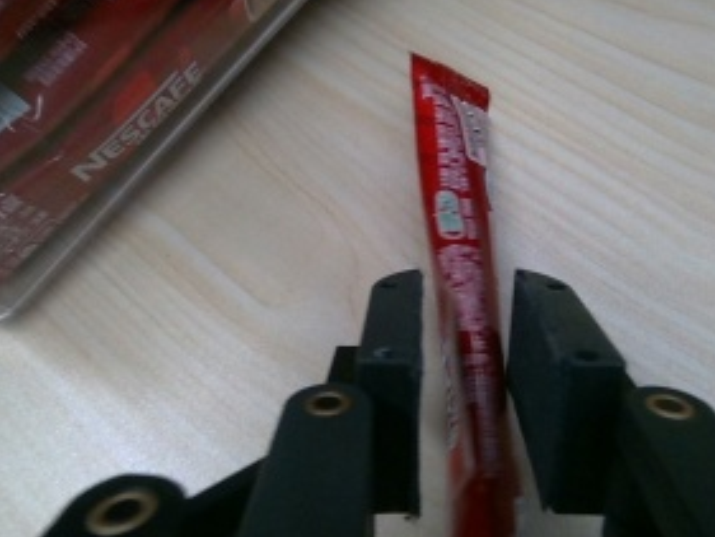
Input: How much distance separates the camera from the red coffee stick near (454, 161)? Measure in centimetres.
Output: 11.0 cm
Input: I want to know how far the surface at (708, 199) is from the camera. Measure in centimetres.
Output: 13.2 cm
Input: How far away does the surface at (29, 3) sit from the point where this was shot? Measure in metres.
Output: 0.106 m
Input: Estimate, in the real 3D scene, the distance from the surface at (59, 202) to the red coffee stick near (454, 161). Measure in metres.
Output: 0.090 m
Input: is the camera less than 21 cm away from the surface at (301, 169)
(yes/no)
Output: yes
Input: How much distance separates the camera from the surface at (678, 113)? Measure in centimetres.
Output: 14.5 cm
